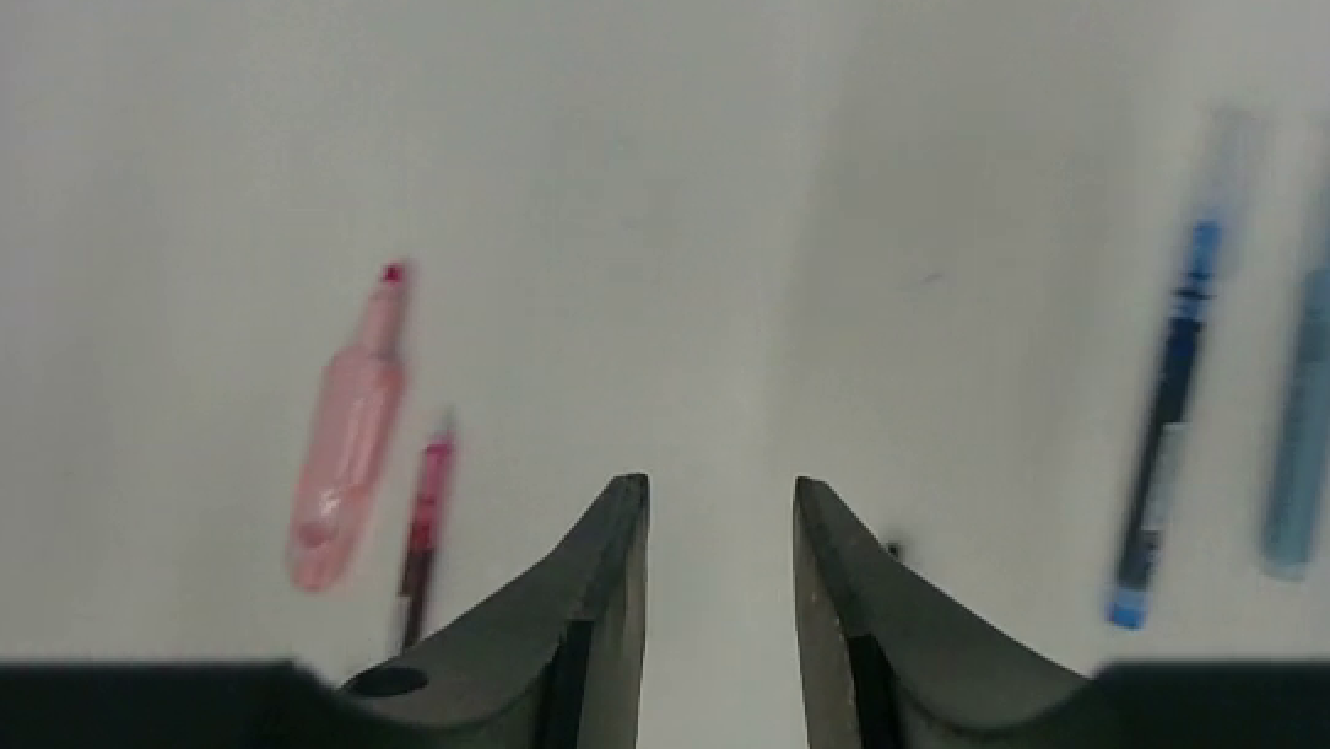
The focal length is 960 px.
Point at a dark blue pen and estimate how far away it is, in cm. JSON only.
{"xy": [1230, 143], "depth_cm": 25.6}
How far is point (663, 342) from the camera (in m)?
0.30
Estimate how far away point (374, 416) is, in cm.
32.5
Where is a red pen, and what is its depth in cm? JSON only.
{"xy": [440, 450], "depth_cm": 32.4}
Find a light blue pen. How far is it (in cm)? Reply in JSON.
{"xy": [1328, 293], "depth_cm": 24.5}
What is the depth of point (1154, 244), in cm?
26.2
